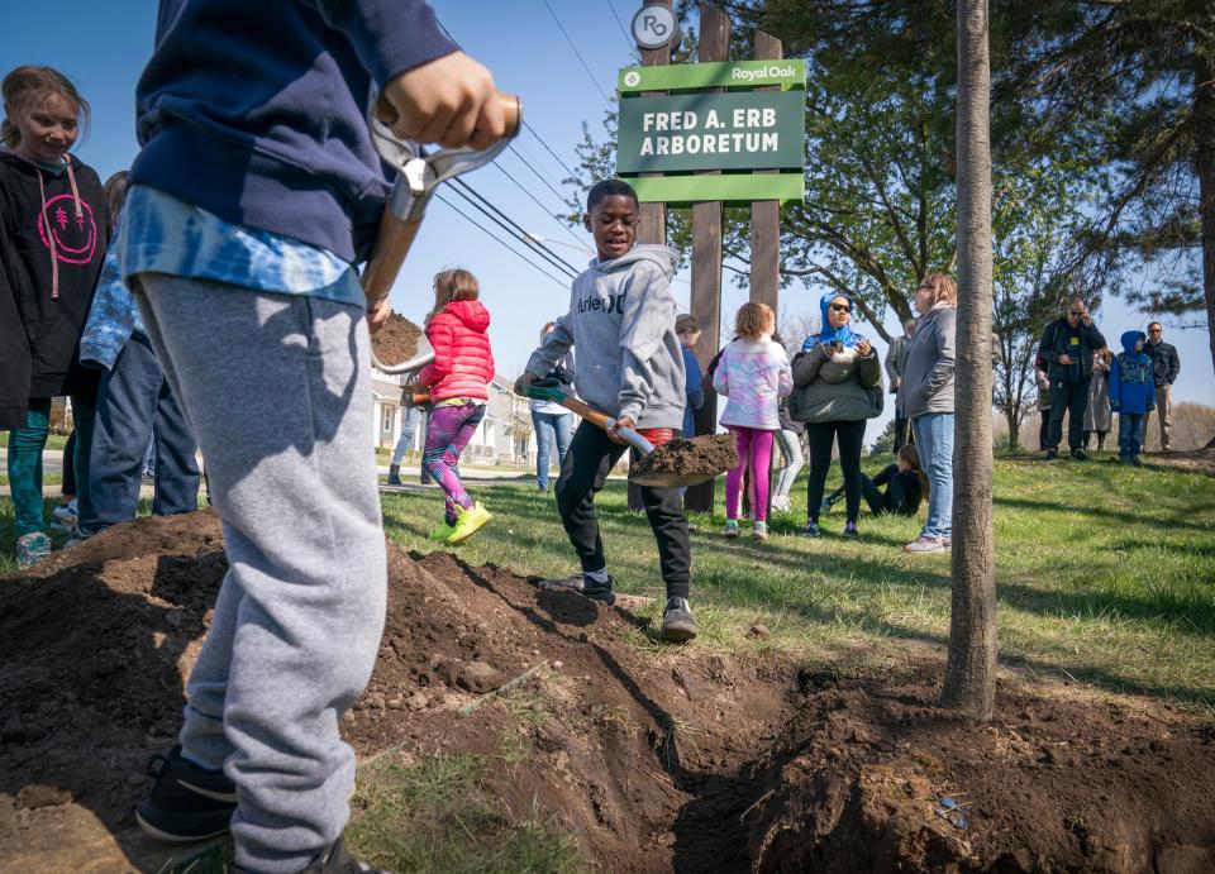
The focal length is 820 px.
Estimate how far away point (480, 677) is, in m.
2.587
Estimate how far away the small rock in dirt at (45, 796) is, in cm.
166.3
